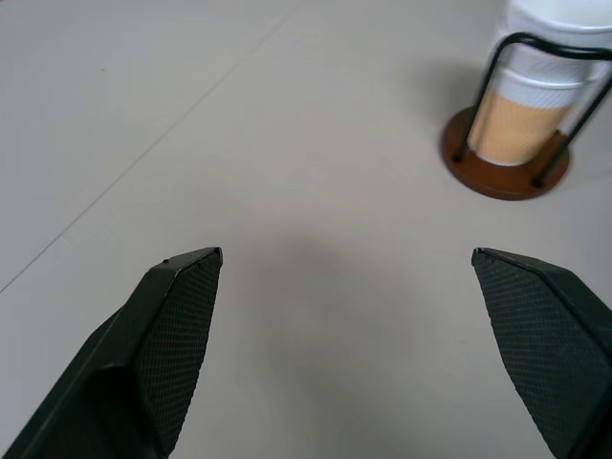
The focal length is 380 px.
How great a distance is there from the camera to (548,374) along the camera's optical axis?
0.071 metres

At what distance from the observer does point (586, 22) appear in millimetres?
209

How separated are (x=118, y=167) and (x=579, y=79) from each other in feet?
1.216

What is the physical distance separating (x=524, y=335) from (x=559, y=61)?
21.5 centimetres

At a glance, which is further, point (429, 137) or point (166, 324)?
point (429, 137)

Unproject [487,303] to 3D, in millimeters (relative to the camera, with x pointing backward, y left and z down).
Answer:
(-96, -46, 18)

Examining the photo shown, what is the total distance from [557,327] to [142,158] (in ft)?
1.195

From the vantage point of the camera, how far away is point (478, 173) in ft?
1.016

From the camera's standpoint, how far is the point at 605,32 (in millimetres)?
203

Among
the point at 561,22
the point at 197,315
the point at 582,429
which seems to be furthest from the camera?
the point at 561,22

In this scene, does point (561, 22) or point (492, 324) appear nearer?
point (492, 324)

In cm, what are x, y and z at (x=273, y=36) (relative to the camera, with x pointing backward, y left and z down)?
(-44.5, 3.8, -23.2)

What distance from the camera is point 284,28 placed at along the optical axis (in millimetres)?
453

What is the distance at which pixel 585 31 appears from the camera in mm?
204

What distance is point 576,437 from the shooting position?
0.063m

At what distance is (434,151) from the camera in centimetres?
33.6

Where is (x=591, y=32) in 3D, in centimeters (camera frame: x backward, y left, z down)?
(-20.3, -15.6, -10.9)

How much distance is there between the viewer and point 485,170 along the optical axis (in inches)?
12.23

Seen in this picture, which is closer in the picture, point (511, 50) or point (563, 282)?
point (563, 282)

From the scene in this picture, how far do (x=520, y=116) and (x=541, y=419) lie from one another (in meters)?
0.247

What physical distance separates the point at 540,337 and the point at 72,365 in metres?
0.084

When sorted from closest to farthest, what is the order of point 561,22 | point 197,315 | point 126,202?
point 197,315, point 561,22, point 126,202

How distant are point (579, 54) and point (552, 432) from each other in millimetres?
223
